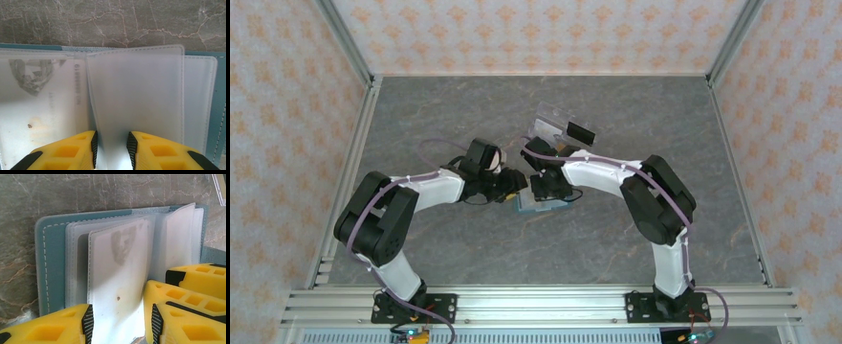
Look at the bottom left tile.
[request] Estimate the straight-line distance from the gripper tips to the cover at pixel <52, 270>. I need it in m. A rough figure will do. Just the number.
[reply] 0.04
